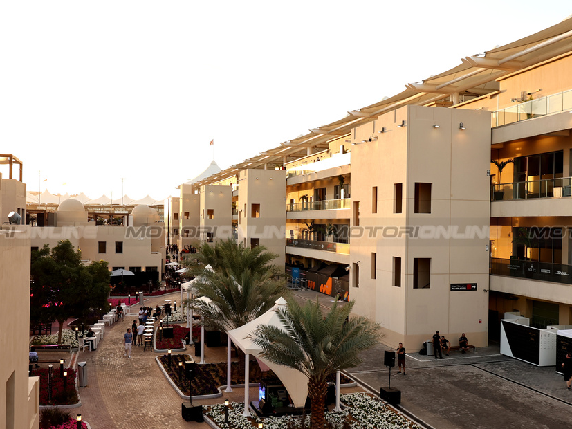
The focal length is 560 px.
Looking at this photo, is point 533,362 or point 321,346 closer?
point 321,346

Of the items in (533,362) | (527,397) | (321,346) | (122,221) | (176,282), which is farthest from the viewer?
(122,221)

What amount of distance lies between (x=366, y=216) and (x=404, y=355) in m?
9.06

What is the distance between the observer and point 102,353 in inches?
1056

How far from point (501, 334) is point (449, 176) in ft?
25.1

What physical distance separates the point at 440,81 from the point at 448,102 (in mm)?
7958

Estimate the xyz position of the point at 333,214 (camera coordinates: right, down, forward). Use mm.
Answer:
(3662, 37, 42328)

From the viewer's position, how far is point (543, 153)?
2623 centimetres

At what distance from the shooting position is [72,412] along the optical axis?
18.1 m

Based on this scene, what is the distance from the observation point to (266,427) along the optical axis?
15852 millimetres

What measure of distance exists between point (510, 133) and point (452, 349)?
1040 centimetres

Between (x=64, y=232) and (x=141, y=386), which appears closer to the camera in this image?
(x=141, y=386)

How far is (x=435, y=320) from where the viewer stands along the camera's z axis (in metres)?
25.6

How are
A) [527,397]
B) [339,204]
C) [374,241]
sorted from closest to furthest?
[527,397] < [374,241] < [339,204]

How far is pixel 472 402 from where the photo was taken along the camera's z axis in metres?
17.9

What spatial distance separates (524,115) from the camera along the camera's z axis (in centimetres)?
2502

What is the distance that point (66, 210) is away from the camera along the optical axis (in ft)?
172

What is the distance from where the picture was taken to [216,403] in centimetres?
1871

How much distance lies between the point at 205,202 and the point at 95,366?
4361 cm

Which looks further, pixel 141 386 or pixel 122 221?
pixel 122 221

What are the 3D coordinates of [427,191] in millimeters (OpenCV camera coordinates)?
(6788, -1109, 26494)

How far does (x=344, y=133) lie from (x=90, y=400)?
109 ft

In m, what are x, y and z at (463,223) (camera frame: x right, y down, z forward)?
(8.46, 0.41, 26.21)
